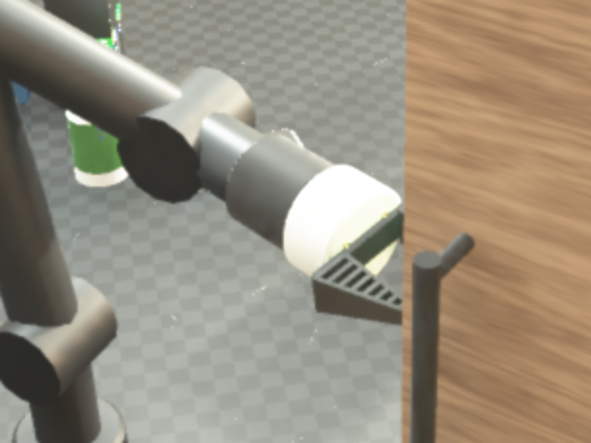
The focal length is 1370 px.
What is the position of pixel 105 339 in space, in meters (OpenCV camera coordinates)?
(-0.140, 0.087, 1.009)

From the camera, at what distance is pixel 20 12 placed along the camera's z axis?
0.862 metres

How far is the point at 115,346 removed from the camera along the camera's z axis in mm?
1190

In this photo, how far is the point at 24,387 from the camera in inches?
39.01

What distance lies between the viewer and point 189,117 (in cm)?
89.1

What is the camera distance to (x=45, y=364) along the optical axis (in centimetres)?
96.3

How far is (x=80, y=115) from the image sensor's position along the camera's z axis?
2.936ft

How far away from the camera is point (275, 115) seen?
1499 millimetres

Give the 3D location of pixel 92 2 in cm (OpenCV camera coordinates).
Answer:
(-21.7, -23.4, 145.2)

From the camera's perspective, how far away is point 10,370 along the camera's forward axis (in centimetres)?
98.7

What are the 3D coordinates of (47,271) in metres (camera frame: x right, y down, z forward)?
(-0.173, 0.035, 0.952)

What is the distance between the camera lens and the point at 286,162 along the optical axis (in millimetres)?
848
